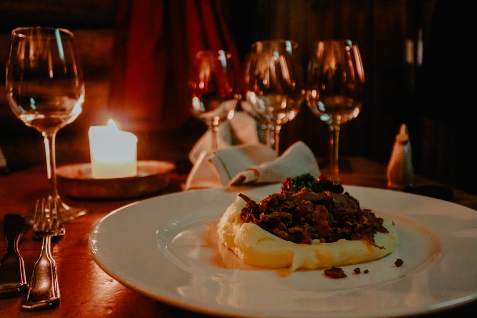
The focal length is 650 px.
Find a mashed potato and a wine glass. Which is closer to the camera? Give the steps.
Mashed potato: at (293, 252), depth ≈ 51.8 cm
Wine glass: at (46, 91), depth ≈ 64.1 cm
Comparison: 51.8 < 64.1
Closer to the camera: mashed potato
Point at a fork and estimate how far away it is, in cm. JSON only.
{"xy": [46, 260], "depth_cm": 49.8}
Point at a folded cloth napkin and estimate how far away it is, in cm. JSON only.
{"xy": [250, 166], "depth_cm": 81.4}
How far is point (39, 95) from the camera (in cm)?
64.4
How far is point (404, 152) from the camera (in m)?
0.822
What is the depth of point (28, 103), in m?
0.644
